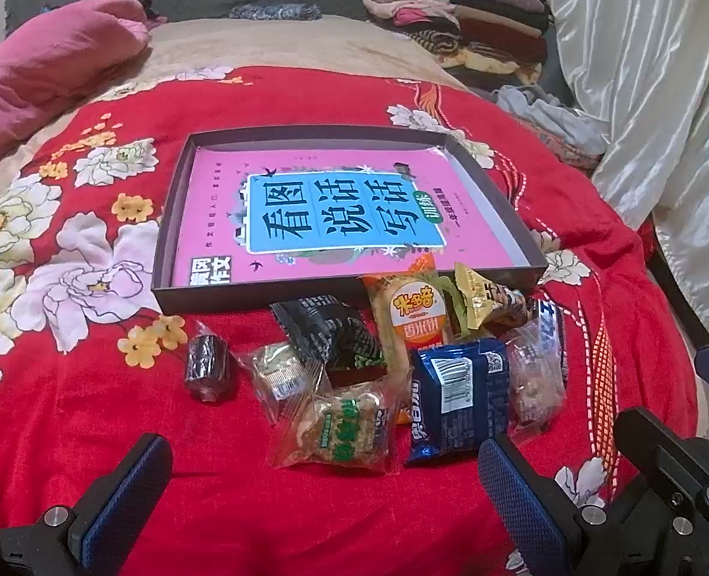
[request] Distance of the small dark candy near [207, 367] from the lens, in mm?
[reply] Estimated at 188 mm.
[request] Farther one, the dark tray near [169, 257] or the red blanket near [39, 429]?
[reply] That would be the dark tray.
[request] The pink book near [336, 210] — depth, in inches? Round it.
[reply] I'd say 13 in.
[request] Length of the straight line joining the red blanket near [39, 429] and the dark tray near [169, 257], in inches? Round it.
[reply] Roughly 6 in in a straight line.
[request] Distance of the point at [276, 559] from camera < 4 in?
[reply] no
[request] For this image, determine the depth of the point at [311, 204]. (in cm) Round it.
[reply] Roughly 32 cm from the viewpoint.
